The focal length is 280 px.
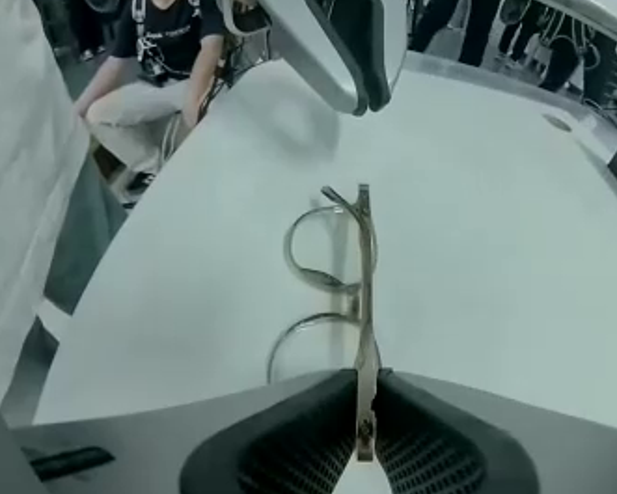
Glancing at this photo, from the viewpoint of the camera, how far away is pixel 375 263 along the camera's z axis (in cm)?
16.2

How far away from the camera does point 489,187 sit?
0.211m

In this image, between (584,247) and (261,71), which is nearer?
(584,247)

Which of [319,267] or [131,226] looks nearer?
[319,267]

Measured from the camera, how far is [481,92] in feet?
1.227

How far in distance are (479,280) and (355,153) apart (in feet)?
0.481

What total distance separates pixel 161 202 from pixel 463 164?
10.06 inches

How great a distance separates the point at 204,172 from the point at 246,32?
108 mm

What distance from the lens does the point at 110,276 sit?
6.24 inches

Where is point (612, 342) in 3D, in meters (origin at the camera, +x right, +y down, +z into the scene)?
(0.197, 0.070, 0.117)

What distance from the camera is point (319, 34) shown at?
133 mm

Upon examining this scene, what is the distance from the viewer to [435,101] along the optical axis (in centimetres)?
32.4

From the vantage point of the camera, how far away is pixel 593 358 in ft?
0.371

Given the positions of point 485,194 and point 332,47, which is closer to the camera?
point 332,47

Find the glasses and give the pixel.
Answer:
[332,267]

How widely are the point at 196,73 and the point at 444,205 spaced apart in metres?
1.128

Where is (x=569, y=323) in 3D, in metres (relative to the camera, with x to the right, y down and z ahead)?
(0.163, 0.053, 0.129)

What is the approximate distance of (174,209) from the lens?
191 mm
